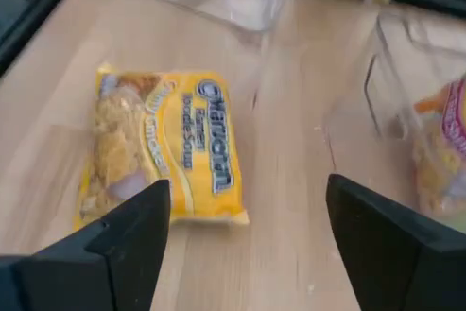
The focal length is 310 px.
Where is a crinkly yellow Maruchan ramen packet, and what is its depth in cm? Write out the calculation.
Position in the image: (163, 133)
Opposite edges: (92, 146), (234, 142)
Apparent span = √((234 − 92)² + (146 − 142)²) = 142 px
Real span ≈ 10.1 cm
Depth = focal length × real span ÷ apparent span = 310 × 10.1 ÷ 142 = 22.0 cm
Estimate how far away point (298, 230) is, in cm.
23.5
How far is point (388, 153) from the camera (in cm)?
29.9
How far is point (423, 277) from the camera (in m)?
0.064
